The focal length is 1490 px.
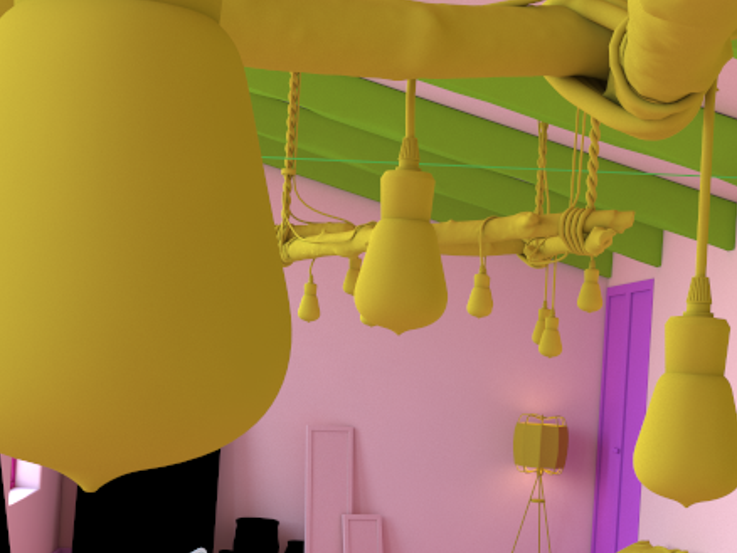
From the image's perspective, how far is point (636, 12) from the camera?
45.4 inches

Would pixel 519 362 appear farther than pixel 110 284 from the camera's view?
Yes

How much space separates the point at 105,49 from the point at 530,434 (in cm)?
1189

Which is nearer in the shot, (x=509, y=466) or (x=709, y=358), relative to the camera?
(x=709, y=358)

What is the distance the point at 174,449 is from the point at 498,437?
12.3 m

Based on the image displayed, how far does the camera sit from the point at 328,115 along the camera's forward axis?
8946 millimetres

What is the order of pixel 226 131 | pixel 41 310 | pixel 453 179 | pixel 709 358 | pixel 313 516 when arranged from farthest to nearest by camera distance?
pixel 313 516
pixel 453 179
pixel 709 358
pixel 226 131
pixel 41 310

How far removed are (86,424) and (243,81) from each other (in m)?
0.10

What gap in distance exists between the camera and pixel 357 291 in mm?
1609

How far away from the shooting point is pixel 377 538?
40.6 feet

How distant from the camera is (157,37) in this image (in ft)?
1.19

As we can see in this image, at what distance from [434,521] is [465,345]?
4.96 ft

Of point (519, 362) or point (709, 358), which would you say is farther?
point (519, 362)

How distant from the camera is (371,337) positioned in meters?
12.6

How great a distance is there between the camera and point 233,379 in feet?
1.18

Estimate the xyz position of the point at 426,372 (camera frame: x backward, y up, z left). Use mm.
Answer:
(-12573, -811, -487)

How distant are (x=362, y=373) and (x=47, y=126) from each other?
12.2 m

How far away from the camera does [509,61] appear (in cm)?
160

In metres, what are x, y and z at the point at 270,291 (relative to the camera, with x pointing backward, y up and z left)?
(-0.37, 0.00, 0.02)

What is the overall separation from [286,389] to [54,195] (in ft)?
40.1

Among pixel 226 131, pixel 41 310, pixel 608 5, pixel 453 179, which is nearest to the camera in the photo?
pixel 41 310

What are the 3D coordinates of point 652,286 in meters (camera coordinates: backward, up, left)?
(-11.03, -0.08, -2.07)

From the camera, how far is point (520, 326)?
497 inches
